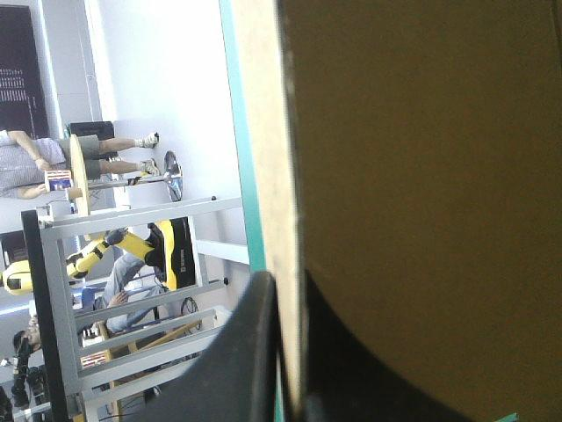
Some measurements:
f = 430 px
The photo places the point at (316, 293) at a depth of 0.102m.
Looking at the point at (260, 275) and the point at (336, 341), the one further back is the point at (260, 275).
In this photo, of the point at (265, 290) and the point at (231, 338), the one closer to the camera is the point at (231, 338).
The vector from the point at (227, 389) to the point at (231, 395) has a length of 0.002m.
